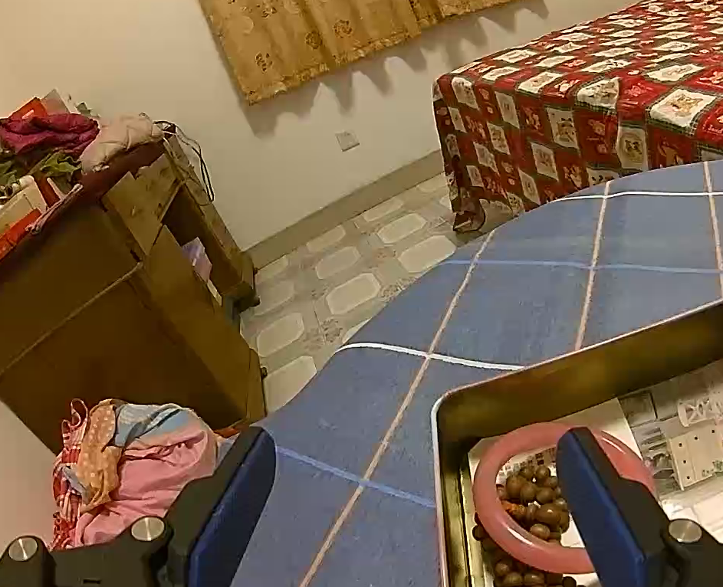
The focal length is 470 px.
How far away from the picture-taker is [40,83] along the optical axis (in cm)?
161.6

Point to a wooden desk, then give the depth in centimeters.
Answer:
(102, 303), 94.9 centimeters

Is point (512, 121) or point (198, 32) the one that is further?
point (198, 32)

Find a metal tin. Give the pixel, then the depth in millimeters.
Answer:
(639,345), 185 millimeters

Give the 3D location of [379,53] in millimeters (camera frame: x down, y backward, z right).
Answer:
(-1099, -1963, 57)

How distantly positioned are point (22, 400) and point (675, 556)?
1357 mm

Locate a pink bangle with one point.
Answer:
(489,498)

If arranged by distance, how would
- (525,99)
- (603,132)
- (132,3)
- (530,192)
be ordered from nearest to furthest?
(603,132) < (525,99) < (530,192) < (132,3)

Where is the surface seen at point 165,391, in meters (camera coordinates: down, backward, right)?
(0.238, -1.085, -0.492)

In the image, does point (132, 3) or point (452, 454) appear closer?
point (452, 454)

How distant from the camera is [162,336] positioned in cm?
101.7

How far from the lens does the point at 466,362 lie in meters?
0.276

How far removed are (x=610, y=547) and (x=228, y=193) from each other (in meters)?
2.200

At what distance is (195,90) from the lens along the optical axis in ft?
6.082

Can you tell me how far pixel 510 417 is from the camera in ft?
0.701

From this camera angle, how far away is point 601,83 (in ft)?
2.094

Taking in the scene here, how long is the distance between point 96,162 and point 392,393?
1.295 meters

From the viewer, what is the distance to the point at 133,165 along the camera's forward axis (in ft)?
3.848

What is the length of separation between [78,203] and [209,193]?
123.1 cm

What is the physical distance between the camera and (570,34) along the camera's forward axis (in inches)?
42.97
